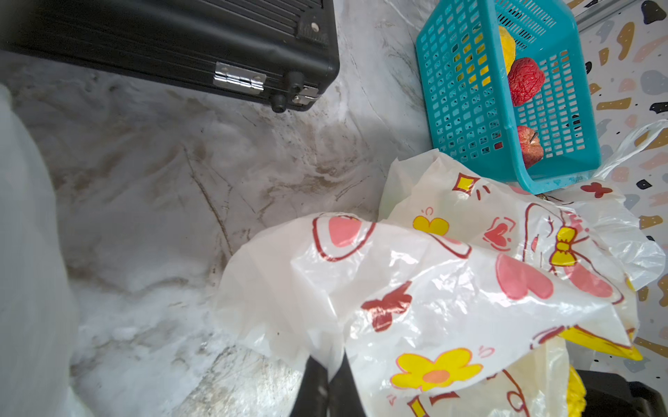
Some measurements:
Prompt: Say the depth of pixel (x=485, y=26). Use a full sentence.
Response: Pixel (x=485, y=26) has a depth from the camera of 22.4 cm.

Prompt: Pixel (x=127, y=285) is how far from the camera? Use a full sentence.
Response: Pixel (x=127, y=285) has a depth from the camera of 14.2 cm.

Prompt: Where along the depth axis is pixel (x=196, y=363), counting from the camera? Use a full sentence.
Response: The distance from the camera to pixel (x=196, y=363) is 15.6 cm.

